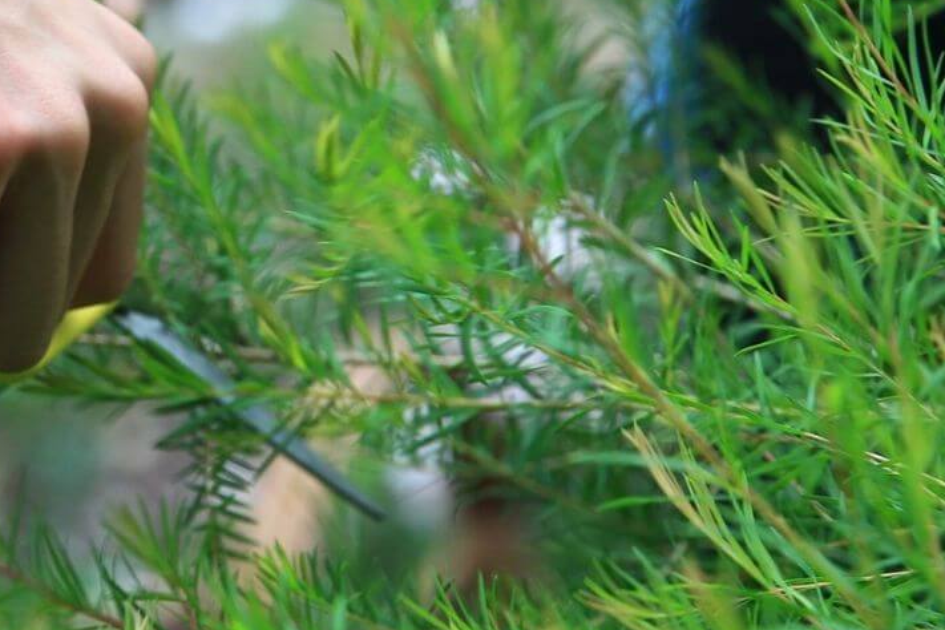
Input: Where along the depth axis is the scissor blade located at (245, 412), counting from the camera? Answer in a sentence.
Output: From where the picture was taken, the scissor blade located at (245, 412) is about 508 mm away.
